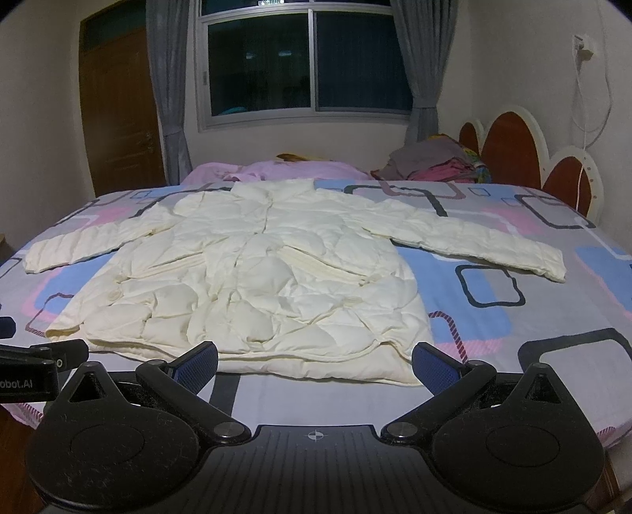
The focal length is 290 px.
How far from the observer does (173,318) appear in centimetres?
31.8

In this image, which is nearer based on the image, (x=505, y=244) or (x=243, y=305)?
(x=243, y=305)

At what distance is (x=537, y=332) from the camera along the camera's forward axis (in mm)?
313

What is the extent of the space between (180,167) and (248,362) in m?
2.206

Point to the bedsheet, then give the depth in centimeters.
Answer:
[513, 316], 34.4 centimeters

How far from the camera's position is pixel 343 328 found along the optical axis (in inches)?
11.91

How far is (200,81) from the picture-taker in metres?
1.829

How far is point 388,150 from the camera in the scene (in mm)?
2080

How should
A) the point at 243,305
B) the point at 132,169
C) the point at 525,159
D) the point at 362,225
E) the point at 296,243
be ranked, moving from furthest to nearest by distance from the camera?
the point at 132,169 > the point at 525,159 > the point at 362,225 > the point at 296,243 > the point at 243,305

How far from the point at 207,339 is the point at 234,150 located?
215.7cm

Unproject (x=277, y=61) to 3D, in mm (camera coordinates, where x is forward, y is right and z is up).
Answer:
(1805, -302, 1606)

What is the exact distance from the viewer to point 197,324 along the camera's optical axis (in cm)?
30.9

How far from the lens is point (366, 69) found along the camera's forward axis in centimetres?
180.7

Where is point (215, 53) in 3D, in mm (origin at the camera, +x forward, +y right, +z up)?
(1746, -793, 1729)

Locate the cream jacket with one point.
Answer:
[245,285]

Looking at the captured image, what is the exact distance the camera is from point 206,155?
2.116 m

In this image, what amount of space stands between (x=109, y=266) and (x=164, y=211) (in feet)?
0.740

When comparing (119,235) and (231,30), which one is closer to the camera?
(119,235)

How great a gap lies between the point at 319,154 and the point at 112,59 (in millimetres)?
2085
